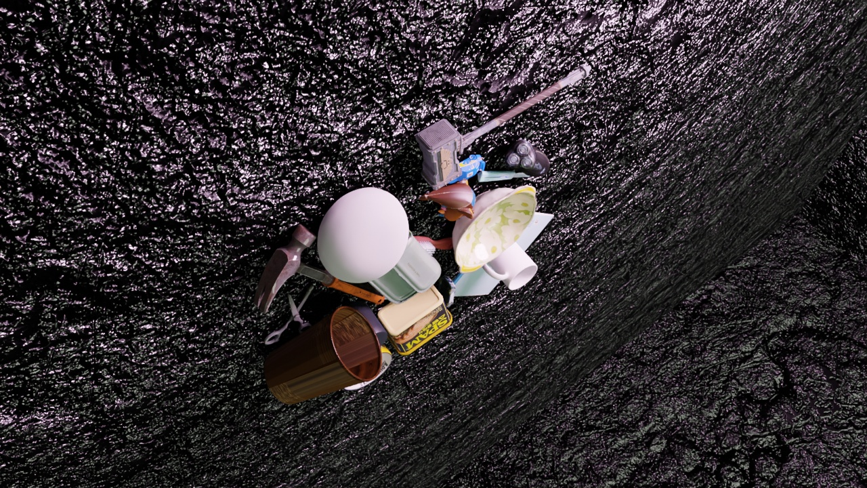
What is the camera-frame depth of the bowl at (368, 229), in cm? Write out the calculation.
Edge pixels: (363, 188), (363, 283)
Real size across the line of sight ≈ 14.0 cm
Apparent size = 283 - 188 = 95 px
Focal length ≈ 620 px
Depth = focal length * real size / apparent size = 620 * 14.0 / 95 = 91.4 cm
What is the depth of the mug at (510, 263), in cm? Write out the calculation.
Edge pixels: (492, 277), (524, 251)
Real size across the line of sight ≈ 8.6 cm
Apparent size = sqrt((524 - 492)^2 + (277 - 251)^2) = 41 px
Depth = focal length * real size / apparent size = 620 * 8.6 / 41 = 130.0 cm
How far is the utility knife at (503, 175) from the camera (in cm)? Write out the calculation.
Edge pixels: (477, 179), (528, 175)
Real size across the line of sight ≈ 9.3 cm
Apparent size = sqrt((528 - 477)^2 + (179 - 175)^2) = 51 px
Depth = focal length * real size / apparent size = 620 * 9.3 / 51 = 113.1 cm
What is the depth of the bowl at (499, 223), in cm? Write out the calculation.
Edge pixels: (453, 251), (535, 189)
Real size across the line of sight ≈ 19.3 cm
Apparent size = sqrt((535 - 453)^2 + (251 - 189)^2) = 103 px
Depth = focal length * real size / apparent size = 620 * 19.3 / 103 = 116.2 cm
